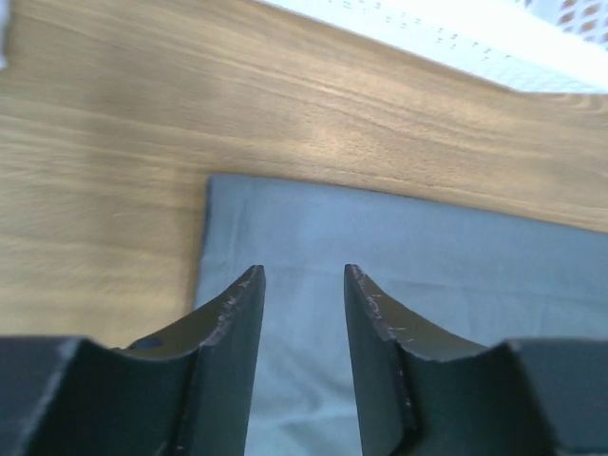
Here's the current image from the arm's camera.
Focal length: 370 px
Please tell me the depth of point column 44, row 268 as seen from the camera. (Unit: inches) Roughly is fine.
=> 7 inches
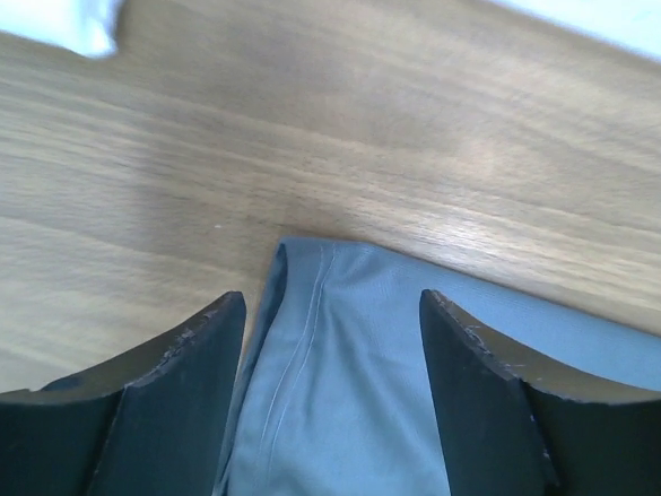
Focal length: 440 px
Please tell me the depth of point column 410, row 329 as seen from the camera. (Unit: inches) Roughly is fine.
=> 8 inches
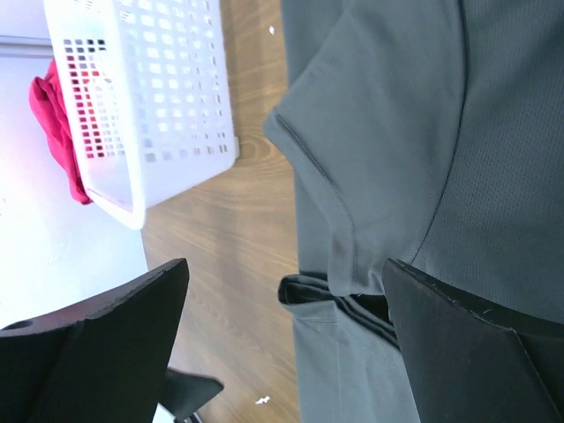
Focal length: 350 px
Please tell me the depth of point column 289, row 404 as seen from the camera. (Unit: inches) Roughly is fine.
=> 13 inches
